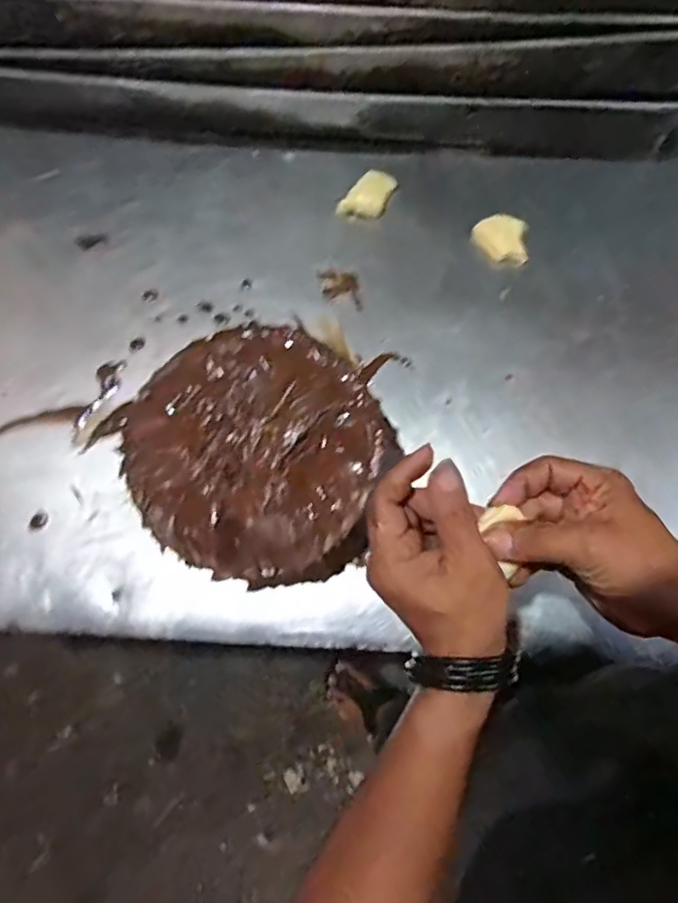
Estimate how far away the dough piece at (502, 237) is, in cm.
55.0
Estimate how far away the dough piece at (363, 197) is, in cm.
56.5
